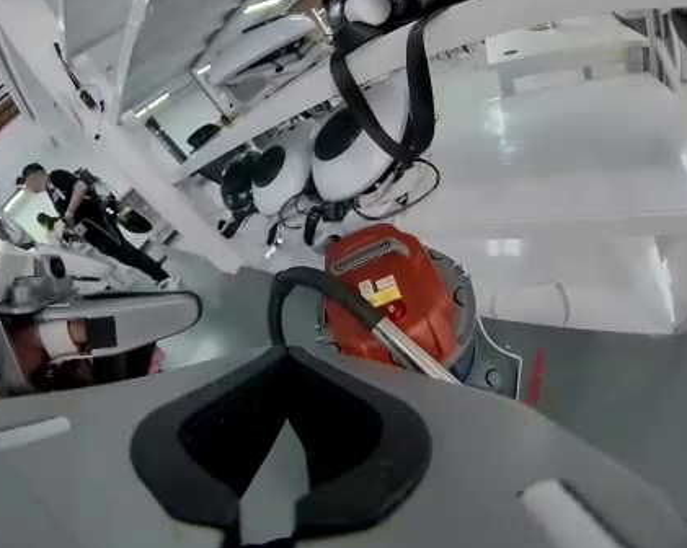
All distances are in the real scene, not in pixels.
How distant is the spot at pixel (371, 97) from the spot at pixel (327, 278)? 52.1 cm
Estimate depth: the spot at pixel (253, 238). 99.5 cm
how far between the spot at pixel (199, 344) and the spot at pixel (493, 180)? 154.0 cm
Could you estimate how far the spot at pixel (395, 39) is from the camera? 24.7 cm
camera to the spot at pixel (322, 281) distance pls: 40.8 cm
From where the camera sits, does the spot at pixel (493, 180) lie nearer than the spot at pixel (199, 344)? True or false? True
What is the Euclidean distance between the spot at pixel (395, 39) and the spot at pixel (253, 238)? 89.8 cm
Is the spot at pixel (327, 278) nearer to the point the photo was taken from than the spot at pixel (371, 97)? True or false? True
